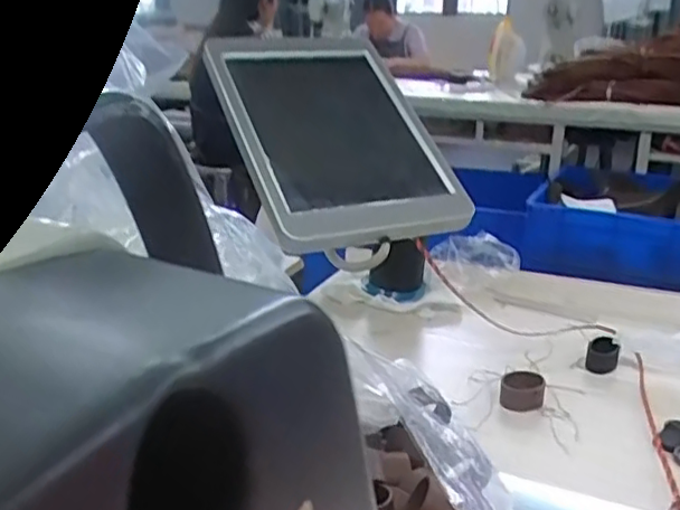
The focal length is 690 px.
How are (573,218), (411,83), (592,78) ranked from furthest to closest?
(411,83) > (592,78) > (573,218)

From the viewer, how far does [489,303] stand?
71.2cm

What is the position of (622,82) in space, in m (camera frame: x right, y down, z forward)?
(0.923, -0.565, 2.267)

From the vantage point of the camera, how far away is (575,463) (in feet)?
1.506

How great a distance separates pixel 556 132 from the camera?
237.4 centimetres

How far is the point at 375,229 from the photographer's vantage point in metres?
0.459

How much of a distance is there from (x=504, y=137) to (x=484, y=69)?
42.5 centimetres

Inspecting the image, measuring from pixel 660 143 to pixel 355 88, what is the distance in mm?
1986

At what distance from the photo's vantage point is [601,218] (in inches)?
79.07

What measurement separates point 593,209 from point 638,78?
50.8 centimetres

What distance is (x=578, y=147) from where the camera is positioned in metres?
2.641

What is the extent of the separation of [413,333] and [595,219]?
154.1cm

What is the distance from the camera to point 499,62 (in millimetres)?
2755

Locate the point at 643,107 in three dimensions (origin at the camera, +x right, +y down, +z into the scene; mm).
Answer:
(1021, -495, 2333)

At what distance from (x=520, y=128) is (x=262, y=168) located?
217.3 centimetres

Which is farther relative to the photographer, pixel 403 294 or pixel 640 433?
pixel 403 294

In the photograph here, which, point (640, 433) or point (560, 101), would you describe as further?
point (560, 101)

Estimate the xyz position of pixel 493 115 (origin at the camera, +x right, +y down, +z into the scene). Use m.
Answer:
(0.546, -0.495, 2.463)

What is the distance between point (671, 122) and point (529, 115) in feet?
1.543

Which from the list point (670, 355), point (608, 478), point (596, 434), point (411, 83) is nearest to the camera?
point (608, 478)

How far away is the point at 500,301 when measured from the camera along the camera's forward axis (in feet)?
2.318

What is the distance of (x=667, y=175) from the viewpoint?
91.04 inches

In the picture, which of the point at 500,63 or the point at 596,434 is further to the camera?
the point at 500,63
